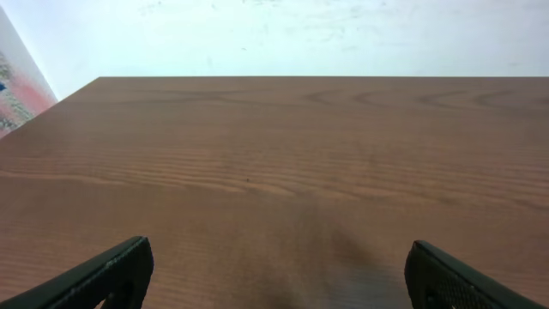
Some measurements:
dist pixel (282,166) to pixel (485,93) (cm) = 40.5
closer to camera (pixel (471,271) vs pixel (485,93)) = pixel (471,271)
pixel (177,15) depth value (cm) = 57.8
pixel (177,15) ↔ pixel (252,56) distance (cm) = 17.6
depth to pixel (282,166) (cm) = 36.9
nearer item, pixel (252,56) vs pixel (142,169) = pixel (142,169)
